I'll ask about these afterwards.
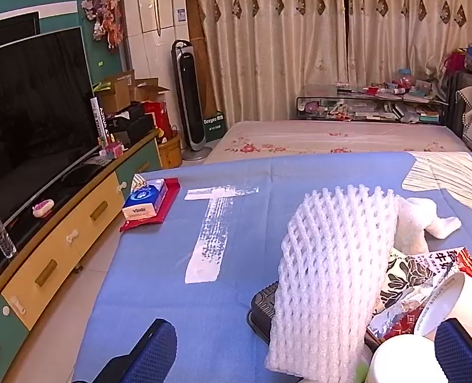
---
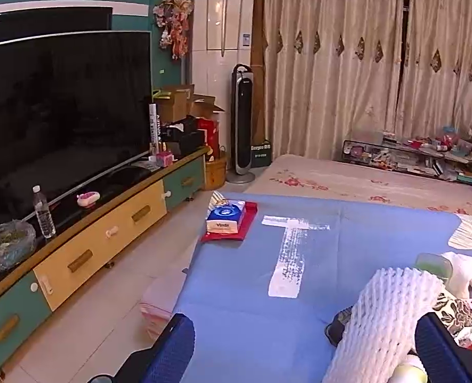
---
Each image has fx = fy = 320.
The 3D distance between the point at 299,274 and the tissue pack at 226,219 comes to 0.5ft.
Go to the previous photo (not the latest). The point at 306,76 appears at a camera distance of 9.1ft.
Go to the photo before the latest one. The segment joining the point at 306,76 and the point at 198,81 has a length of 3.2ft.
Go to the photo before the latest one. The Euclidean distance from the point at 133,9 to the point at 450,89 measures 8.6ft.
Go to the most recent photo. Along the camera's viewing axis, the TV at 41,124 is 4.5ft out.
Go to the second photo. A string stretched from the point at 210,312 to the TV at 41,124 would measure 4.9ft.
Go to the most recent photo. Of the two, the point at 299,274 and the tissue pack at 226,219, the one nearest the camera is the point at 299,274.
